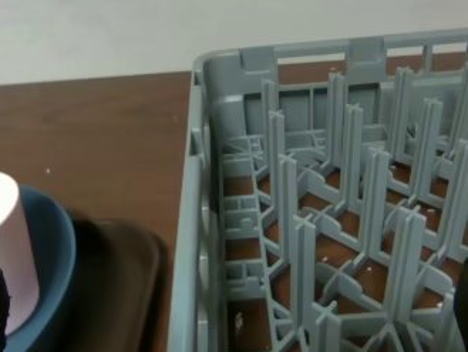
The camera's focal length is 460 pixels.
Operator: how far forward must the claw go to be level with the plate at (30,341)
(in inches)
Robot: 3.6 inches
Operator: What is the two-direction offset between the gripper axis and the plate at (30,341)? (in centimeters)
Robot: left by 9.5 centimeters, down by 11.9 centimeters
